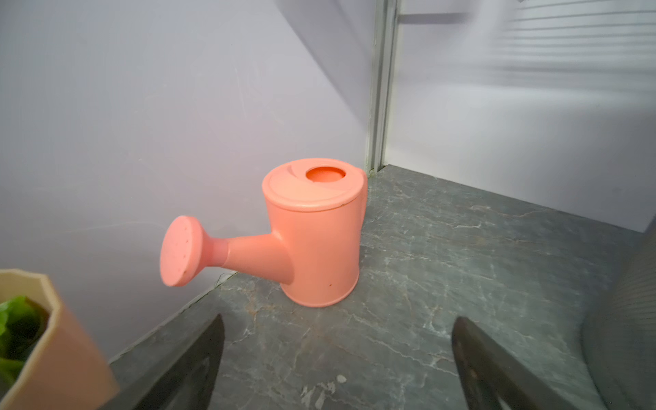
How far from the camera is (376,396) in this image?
7.05 inches

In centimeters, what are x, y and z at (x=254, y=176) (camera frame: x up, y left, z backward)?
(3.3, 10.9, -32.4)

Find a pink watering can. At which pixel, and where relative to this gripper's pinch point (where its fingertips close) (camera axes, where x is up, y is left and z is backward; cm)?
(316, 241), offset (1.9, 1.2, -10.6)

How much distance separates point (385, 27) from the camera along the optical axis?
0.444 meters

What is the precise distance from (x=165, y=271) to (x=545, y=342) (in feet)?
1.042

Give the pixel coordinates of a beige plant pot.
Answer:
(53, 340)

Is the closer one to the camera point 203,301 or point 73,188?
point 73,188

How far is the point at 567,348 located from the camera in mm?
204

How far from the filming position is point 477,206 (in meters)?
0.393

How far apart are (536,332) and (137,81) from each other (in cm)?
42.0

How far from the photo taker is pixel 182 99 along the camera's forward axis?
0.231m

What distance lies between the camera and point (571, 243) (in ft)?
1.034

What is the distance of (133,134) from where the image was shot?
20.9 cm

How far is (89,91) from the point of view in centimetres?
18.0

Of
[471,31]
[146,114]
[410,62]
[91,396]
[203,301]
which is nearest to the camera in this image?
[91,396]

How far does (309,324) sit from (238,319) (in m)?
0.073

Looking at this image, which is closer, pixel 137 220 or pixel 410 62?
pixel 137 220

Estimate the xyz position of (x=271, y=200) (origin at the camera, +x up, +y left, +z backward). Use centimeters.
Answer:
(0.1, 5.1, -19.5)

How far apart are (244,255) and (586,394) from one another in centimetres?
28.1

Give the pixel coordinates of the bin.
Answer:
[625, 319]
